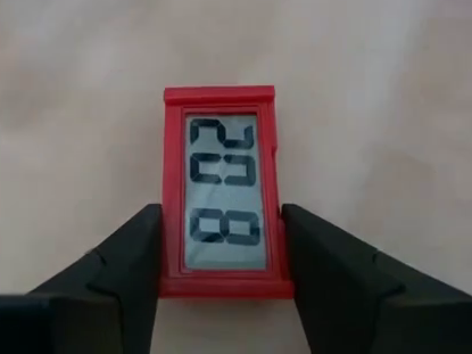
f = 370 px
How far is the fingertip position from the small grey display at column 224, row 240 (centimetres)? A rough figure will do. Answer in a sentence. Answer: The separation between the fingertips and the small grey display at column 224, row 240 measures 2 cm.
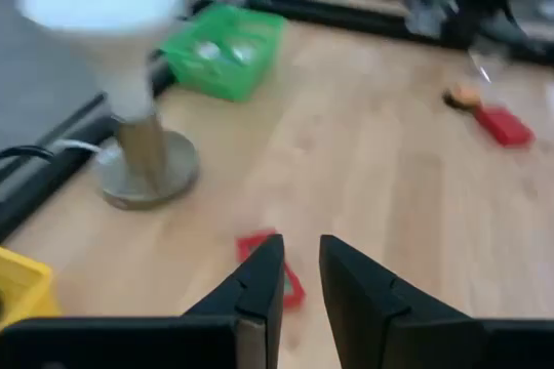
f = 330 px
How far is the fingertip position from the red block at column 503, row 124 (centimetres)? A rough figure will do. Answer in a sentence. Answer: The separation between the fingertips and the red block at column 503, row 124 measures 39 cm.
